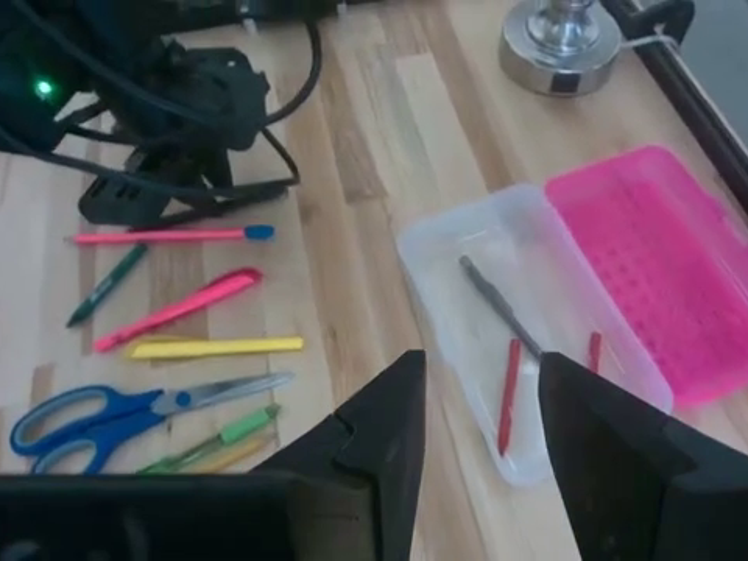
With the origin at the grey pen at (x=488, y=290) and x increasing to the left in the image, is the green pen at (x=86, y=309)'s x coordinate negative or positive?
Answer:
positive
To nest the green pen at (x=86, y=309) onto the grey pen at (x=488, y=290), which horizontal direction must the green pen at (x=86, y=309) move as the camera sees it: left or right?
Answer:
right
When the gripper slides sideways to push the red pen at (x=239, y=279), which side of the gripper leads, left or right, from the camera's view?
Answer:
left
